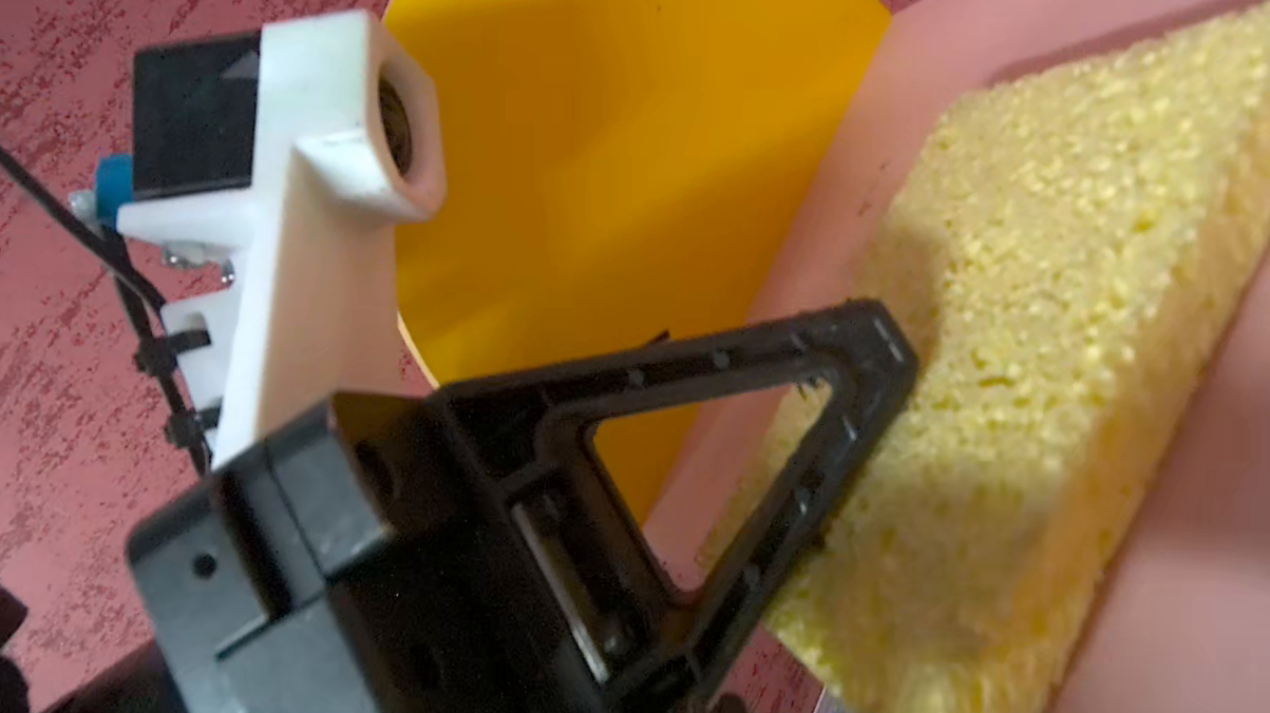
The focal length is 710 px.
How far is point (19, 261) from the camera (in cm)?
42.8
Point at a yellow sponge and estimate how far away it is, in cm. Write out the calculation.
Position in the image: (1093, 199)
Edge pixels: (847, 707), (1170, 35)
Apparent span = √((1170 − 847)² + (707 − 35)²) = 746 px
True span ≈ 12.0 cm
Distance from the camera = focal length × true span / apparent span = 710 × 12.0 / 746 = 11.4 cm
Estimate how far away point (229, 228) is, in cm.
12.0
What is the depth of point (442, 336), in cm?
18.6
